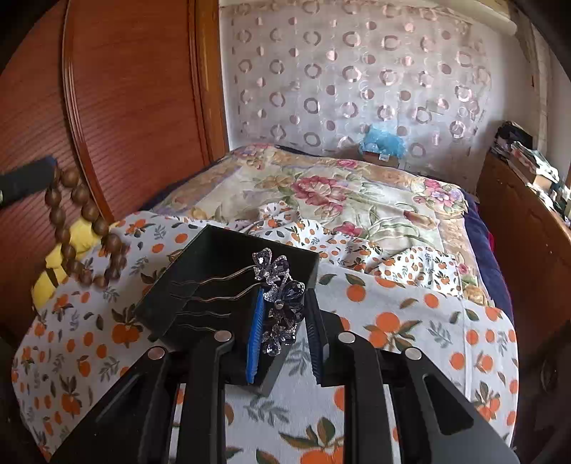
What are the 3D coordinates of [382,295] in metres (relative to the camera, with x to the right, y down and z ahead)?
(0.108, 0.061, 0.221)

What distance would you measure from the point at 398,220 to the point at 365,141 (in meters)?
1.171

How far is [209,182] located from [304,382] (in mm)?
962

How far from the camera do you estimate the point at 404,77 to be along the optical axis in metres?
1.173

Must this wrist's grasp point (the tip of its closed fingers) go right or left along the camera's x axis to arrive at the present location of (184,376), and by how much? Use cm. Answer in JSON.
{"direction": "left", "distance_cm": 3.7}

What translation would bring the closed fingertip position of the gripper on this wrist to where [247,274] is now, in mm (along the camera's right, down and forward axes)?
(-41, 0, 104)

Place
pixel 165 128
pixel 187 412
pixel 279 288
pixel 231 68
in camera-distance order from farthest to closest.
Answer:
pixel 231 68 > pixel 165 128 > pixel 279 288 > pixel 187 412

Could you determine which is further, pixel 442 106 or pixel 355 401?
pixel 442 106

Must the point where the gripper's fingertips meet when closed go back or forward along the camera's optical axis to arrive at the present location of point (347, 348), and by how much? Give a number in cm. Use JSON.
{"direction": "back", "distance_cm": 5.7}

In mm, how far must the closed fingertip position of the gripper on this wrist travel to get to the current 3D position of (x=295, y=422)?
113

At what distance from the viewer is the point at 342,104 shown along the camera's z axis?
1537 mm

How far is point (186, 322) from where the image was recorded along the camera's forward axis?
18.7cm

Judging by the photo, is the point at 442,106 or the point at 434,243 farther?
the point at 442,106

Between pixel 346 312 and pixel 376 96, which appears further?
pixel 376 96

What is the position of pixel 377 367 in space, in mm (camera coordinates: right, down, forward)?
(31, 43, 60)

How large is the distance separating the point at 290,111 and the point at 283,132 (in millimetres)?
221

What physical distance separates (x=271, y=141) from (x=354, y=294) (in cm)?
206.8

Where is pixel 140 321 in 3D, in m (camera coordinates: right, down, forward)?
(-0.124, 0.069, 0.150)

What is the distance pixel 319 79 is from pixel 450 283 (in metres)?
1.753

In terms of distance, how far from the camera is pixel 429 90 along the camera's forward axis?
1.134 m

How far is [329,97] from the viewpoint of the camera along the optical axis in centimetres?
153.4

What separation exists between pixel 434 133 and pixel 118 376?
2.099 m

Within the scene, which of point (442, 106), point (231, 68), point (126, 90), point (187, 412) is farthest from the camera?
point (231, 68)

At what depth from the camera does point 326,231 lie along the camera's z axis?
2.412 ft

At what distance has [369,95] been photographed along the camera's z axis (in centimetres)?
140.3

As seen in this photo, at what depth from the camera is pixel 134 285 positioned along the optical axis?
0.791ft

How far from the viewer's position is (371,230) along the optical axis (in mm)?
745
